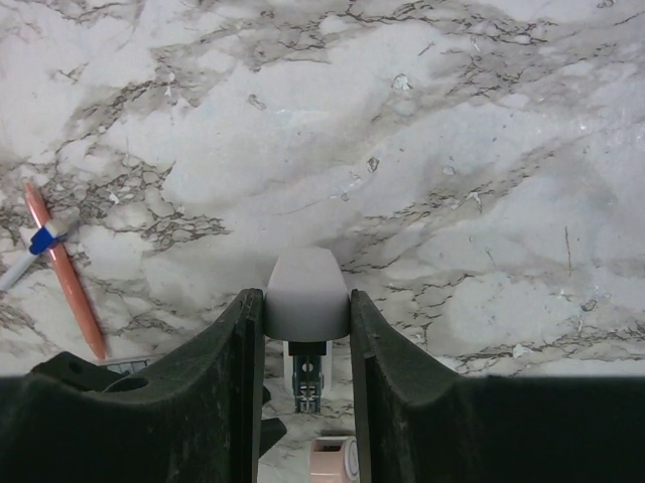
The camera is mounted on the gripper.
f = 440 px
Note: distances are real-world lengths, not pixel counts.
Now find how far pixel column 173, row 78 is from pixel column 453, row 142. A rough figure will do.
It's about 175 millimeters.
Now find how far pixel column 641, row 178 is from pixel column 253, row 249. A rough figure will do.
It's about 215 millimeters.
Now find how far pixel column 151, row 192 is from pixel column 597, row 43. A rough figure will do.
It's about 269 millimeters.
